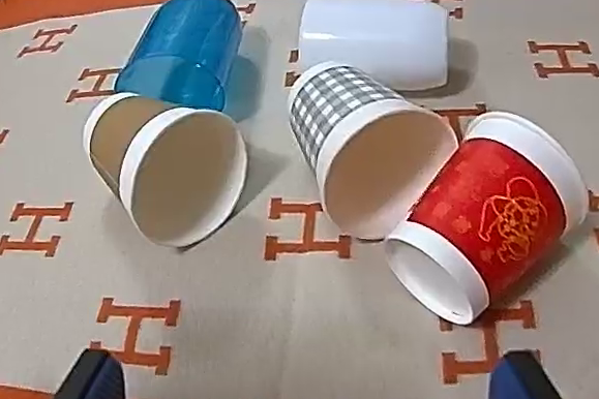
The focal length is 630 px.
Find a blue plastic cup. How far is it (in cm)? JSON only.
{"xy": [183, 52], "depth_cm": 37.1}
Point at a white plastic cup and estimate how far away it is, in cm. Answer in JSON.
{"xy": [375, 39], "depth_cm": 37.0}
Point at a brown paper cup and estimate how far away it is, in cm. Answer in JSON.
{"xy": [168, 169], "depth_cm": 31.4}
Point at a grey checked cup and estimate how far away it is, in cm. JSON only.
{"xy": [367, 148], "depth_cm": 29.0}
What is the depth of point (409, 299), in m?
0.295
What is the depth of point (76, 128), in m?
0.431
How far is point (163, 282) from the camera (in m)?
0.323
